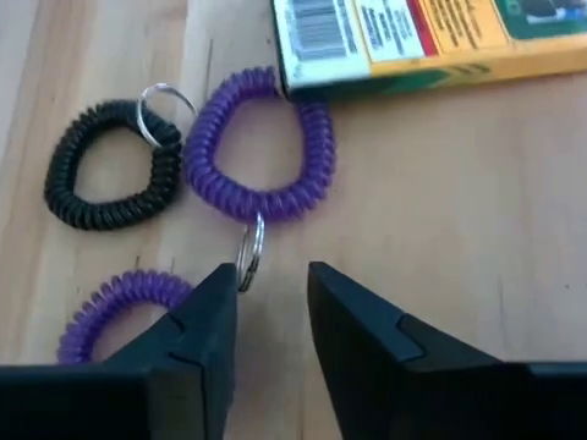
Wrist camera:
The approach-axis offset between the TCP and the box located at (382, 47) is 1.1 inches.
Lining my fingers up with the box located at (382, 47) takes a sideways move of 1.1 inches to the right.
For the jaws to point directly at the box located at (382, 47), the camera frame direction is up.
